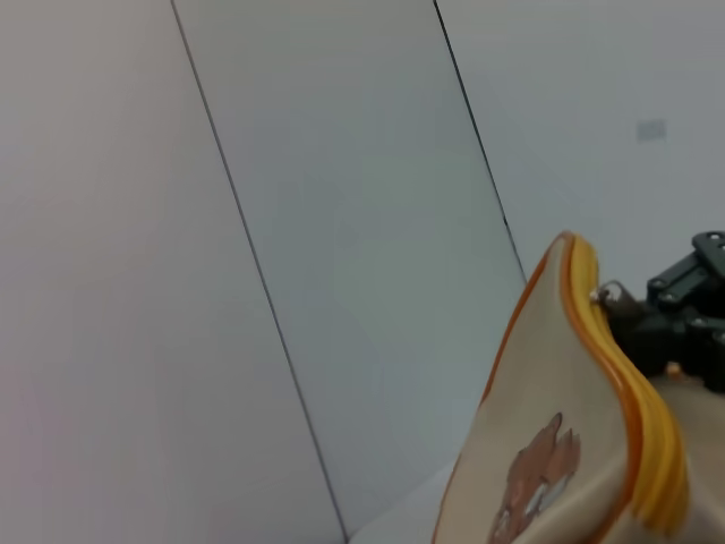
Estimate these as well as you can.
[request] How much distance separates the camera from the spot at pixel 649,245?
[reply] ~767 millimeters
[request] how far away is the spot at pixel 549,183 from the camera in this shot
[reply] ~807 millimeters
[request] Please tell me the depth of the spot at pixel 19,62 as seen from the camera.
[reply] ~500 millimeters
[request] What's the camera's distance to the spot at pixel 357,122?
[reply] ~708 millimeters
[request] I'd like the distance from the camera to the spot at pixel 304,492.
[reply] ~588 millimeters
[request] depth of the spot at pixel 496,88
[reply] ~813 millimeters
